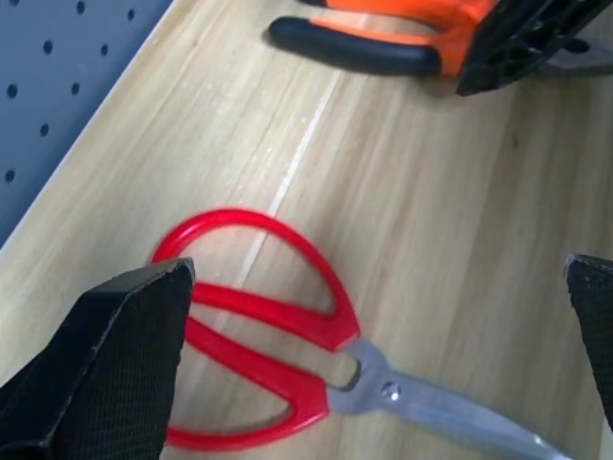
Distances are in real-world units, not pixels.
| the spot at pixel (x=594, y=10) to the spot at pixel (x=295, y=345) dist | 0.162 m. |
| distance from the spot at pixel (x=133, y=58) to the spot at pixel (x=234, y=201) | 0.098 m. |
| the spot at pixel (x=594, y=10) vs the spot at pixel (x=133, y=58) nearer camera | The spot at pixel (x=594, y=10). |
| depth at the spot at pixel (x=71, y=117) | 0.246 m. |
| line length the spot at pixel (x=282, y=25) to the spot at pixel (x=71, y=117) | 0.104 m. |
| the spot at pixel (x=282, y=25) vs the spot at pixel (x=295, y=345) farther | The spot at pixel (x=282, y=25). |
